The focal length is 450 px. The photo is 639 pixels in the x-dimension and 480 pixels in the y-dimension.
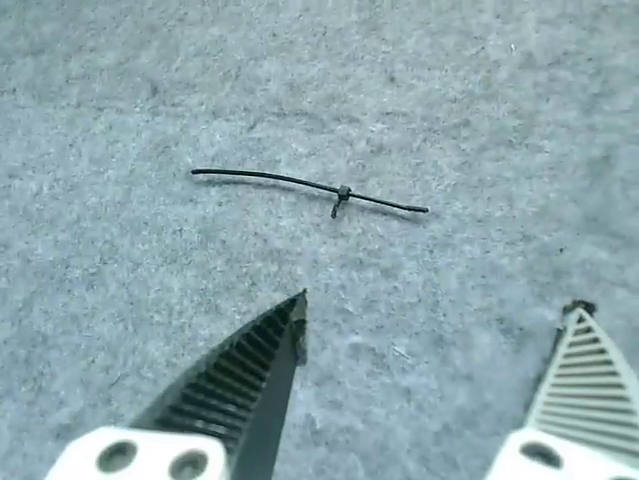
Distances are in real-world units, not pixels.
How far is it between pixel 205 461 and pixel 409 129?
15.3cm

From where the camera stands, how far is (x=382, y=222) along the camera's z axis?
17.9 cm

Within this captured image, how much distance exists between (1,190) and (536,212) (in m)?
0.274

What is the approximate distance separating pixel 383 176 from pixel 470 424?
0.097 meters

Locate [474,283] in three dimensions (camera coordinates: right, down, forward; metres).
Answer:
(0.056, 0.016, 0.161)

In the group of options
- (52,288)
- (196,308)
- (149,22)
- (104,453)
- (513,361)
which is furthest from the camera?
(149,22)

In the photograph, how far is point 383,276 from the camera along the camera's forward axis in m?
0.171

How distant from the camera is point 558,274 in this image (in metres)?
0.154

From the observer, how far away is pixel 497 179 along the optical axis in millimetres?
171

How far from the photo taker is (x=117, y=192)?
228 mm

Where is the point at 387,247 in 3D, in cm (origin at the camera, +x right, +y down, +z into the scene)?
(2.7, 0.3, 17.5)

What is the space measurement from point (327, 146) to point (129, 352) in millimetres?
124

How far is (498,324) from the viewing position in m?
0.154

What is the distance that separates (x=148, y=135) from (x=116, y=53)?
0.227 feet

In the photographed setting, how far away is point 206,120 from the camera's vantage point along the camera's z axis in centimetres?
22.6

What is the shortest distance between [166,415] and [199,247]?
0.122 m

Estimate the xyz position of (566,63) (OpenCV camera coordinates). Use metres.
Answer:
(0.098, -0.070, 0.179)

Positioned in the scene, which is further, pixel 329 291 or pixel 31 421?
pixel 31 421

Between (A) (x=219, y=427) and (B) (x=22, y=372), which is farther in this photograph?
(B) (x=22, y=372)

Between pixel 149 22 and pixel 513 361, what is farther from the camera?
pixel 149 22

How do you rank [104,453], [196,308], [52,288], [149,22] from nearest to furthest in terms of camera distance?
[104,453]
[196,308]
[52,288]
[149,22]

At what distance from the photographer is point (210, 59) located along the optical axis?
0.788 feet

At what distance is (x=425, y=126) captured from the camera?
188 mm
